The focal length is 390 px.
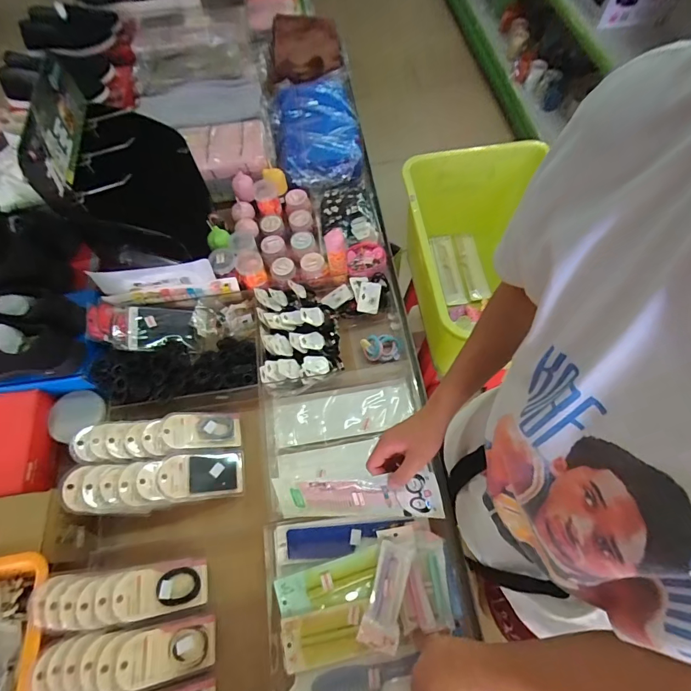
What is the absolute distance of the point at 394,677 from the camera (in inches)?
23.32

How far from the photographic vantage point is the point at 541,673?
37.6cm

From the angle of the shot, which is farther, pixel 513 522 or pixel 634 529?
pixel 513 522

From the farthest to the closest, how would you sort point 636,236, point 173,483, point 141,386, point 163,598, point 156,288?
1. point 156,288
2. point 141,386
3. point 173,483
4. point 163,598
5. point 636,236

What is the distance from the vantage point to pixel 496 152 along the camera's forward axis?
110.0 cm

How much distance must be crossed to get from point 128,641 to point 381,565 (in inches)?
14.72

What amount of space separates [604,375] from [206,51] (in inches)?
56.35

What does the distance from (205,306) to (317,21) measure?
3.739ft

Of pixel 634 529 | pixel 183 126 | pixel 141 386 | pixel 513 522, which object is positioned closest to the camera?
pixel 634 529

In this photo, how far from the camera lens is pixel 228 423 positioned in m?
0.762

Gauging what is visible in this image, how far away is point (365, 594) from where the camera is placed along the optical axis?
2.066 feet

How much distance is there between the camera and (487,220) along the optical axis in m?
1.304

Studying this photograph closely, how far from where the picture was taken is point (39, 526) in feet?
2.014

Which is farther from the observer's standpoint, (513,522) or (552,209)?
(513,522)

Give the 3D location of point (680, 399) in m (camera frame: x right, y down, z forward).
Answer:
(0.174, 0.028, 0.203)

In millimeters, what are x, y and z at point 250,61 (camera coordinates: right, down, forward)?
(-277, -827, 1137)

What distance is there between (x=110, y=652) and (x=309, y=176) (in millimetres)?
1008

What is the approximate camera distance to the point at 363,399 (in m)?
0.795

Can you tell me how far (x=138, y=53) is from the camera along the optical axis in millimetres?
1286

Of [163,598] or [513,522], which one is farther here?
[163,598]

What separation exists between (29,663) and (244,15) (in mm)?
1586

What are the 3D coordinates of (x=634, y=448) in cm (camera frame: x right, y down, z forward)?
(17.7, 6.3, 23.9)

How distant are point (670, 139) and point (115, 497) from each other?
0.791 metres
